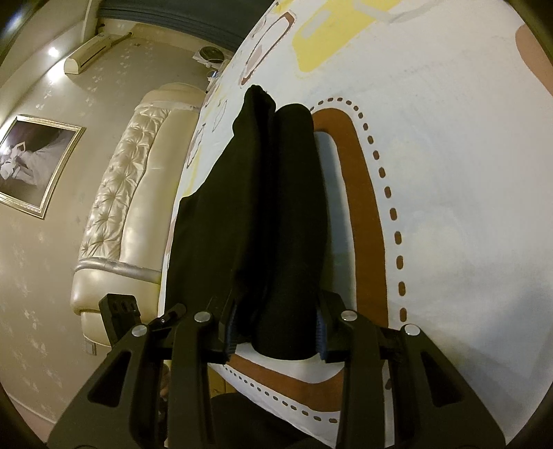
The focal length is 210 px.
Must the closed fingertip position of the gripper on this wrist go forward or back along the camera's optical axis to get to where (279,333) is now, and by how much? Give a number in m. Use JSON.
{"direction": "back", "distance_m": 0.043}

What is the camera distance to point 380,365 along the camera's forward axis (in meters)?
0.049

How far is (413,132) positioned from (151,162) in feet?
4.564

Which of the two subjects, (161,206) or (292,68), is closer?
(292,68)

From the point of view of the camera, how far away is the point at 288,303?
88 mm

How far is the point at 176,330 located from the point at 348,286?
3.37 inches

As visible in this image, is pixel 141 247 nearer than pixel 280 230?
No

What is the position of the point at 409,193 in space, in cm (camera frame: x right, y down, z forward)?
(6.3, -1.4, 8.7)

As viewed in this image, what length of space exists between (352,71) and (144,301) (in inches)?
44.31

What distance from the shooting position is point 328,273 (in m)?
0.120

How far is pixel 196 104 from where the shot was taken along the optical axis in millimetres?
1404

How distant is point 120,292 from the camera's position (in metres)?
0.798

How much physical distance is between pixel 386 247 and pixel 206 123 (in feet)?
3.416

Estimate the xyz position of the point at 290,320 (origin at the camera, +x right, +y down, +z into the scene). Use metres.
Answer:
(0.006, 0.043, 0.086)

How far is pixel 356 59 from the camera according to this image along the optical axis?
13.0cm

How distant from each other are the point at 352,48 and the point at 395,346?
0.721ft

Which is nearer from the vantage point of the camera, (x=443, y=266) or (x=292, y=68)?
(x=443, y=266)

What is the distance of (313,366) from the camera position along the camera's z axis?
10.6 centimetres

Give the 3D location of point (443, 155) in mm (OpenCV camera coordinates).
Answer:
(77, -31, 72)

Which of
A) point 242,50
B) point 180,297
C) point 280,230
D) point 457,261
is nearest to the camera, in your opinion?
point 457,261

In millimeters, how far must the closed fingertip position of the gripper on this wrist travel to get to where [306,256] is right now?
43

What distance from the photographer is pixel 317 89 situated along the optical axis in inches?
6.73

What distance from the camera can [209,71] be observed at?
1.973 metres

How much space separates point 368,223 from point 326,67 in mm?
165

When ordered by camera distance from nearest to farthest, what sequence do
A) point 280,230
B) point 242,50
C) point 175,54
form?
1. point 280,230
2. point 242,50
3. point 175,54

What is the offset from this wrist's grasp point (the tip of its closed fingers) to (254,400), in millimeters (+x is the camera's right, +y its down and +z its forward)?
(-23, 135, 23)

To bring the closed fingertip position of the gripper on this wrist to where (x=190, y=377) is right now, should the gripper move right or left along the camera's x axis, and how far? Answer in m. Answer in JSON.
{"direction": "left", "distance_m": 0.026}
